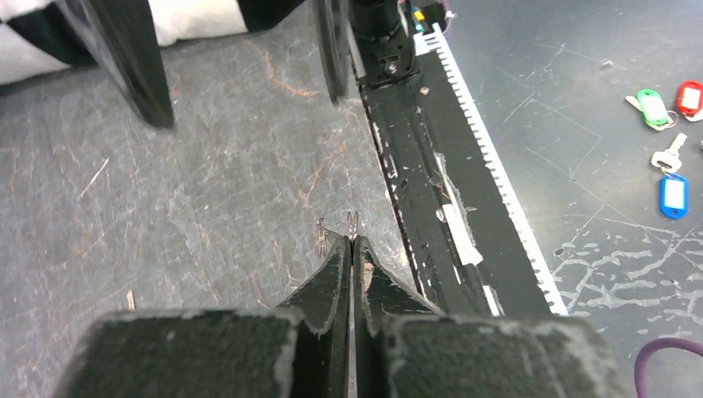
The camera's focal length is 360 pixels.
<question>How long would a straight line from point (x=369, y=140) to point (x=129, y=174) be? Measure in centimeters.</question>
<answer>33.2 cm</answer>
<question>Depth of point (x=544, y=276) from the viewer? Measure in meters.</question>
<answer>0.354 m</answer>
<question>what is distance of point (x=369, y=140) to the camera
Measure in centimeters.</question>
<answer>44.8 cm</answer>
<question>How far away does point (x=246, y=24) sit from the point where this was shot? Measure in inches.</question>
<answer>21.2 in</answer>
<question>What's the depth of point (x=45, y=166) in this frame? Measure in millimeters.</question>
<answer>518 mm</answer>
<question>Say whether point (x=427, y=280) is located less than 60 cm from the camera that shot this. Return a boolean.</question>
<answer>true</answer>
